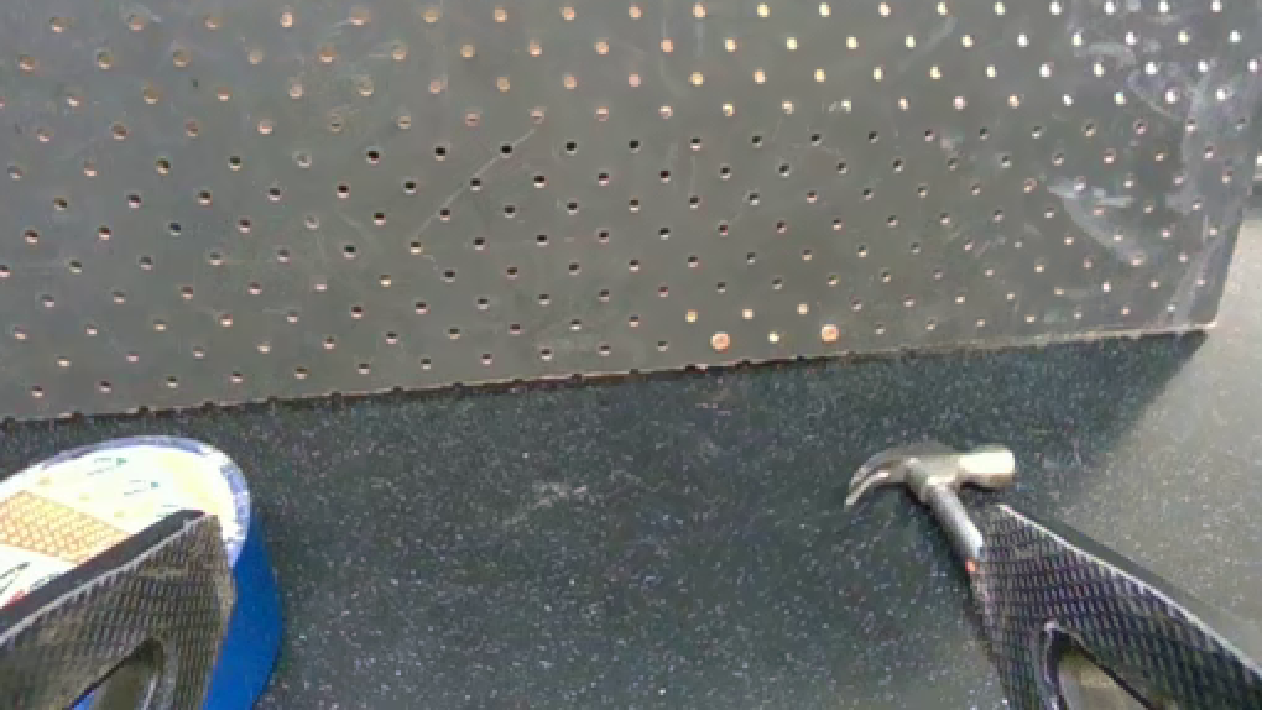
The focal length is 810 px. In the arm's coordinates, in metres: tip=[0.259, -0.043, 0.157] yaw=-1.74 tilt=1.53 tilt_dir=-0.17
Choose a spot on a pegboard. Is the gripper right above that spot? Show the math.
Pegboard: pixel (414, 105)
Where the gripper would land: below the picture
Gap right in the picture ≈ -0.076 m
Gap up in the picture ≈ 0.224 m
Picture right, in the arm's axes = (cos(yaw), sin(yaw)) = (cos(-1.74), sin(-1.74)) = (-0.168, -0.986)
Picture up, in the arm's axes = (-sin(yaw), cos(yaw)) = (0.986, -0.168)
Move = gap right × picture right + gap up × picture up = -0.076 × (-0.168, -0.986) + 0.224 × (0.986, -0.168) = (0.234, 0.037) m
Goal = tip + move = (0.259, -0.043) + (0.234, 0.037) = (0.493, -0.006) m
Distance to move = √(0.234² + 0.037²) = 0.237 m
Lined up (within 0.02 m)? 0.237 ≥ 0.02, so no
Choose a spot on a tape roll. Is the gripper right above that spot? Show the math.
Tape roll: pixel (72, 503)
Where the gripper would land: below the picture
Gap right in the picture ≈ -0.159 m
Gap up in the picture ≈ 0.099 m
Picture right, in the arm's axes = (cos(yaw), sin(yaw)) = (cos(-1.74), sin(-1.74)) = (-0.168, -0.986)
Picture up, in the arm's axes = (-sin(yaw), cos(yaw)) = (0.986, -0.168)
Move = gap right × picture right + gap up × picture up = -0.159 × (-0.168, -0.986) + 0.099 × (0.986, -0.168) = (0.124, 0.140) m
Goal = tip + move = (0.259, -0.043) + (0.124, 0.140) = (0.383, 0.097) m
Distance to move = √(0.124² + 0.140²) = 0.187 m
Lined up (within 0.02 m)? 0.187 ≥ 0.02, so no
